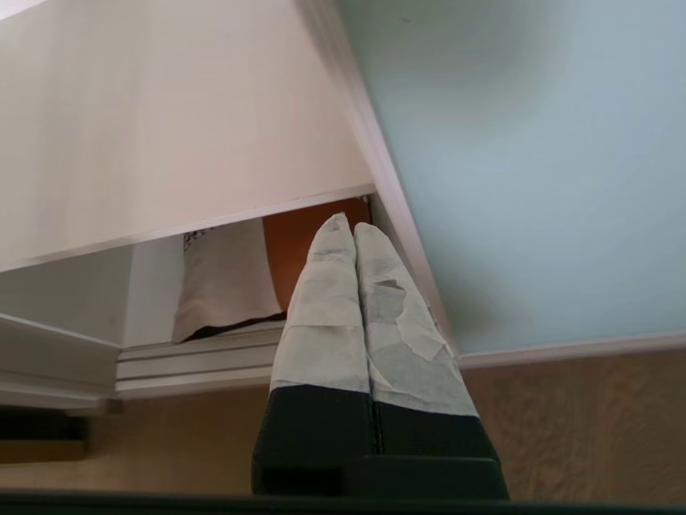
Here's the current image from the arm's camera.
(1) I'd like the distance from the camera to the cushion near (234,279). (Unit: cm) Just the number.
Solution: 84.6
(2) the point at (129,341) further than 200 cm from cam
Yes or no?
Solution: no
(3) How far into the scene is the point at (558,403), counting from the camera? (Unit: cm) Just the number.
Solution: 84.0
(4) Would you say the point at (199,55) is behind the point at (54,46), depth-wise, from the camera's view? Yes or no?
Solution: no
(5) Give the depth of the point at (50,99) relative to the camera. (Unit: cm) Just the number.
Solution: 64.2
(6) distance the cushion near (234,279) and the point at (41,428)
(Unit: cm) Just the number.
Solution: 57.6
